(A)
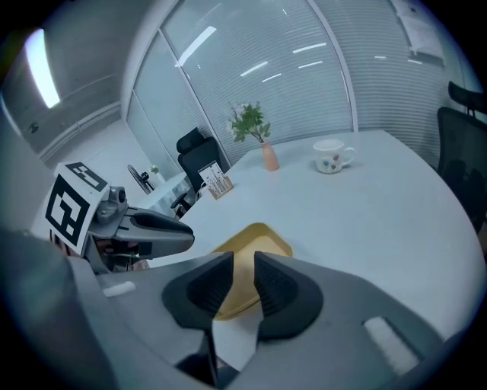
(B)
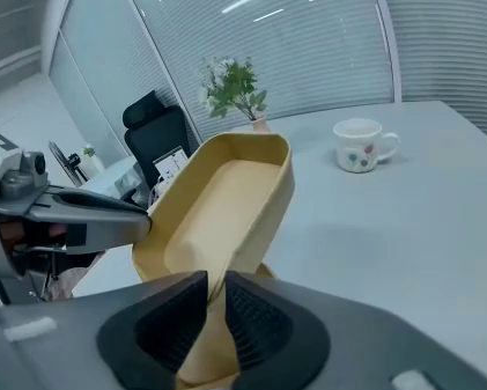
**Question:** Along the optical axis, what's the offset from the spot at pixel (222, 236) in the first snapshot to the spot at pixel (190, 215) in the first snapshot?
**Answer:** 0.174 m more distance.

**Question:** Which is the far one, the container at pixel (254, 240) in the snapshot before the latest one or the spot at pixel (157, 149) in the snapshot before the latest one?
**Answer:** That would be the spot at pixel (157, 149) in the snapshot before the latest one.

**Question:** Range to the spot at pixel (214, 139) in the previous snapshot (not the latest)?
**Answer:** I'd say 1.036 m.

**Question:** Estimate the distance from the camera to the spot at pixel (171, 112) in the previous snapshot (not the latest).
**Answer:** Estimated at 1.037 m.

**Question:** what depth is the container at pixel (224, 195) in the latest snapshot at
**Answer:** Roughly 0.185 m from the viewpoint.

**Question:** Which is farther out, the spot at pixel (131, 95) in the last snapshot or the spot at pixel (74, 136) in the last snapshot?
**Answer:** The spot at pixel (74, 136) in the last snapshot is more distant.

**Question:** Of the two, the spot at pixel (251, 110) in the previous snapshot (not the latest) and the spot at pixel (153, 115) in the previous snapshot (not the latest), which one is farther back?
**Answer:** Looks like the spot at pixel (153, 115) in the previous snapshot (not the latest).

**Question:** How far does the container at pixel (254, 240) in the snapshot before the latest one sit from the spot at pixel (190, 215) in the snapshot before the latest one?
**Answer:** approx 0.356 m

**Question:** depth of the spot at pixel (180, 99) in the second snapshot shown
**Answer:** Around 0.944 m.

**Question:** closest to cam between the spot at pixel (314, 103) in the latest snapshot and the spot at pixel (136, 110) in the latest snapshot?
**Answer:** Looks like the spot at pixel (314, 103) in the latest snapshot.

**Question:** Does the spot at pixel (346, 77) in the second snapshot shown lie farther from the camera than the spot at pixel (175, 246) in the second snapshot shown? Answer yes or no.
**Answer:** yes

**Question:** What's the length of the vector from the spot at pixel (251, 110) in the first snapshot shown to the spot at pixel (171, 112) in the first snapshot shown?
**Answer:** Estimated: 1.244 m.

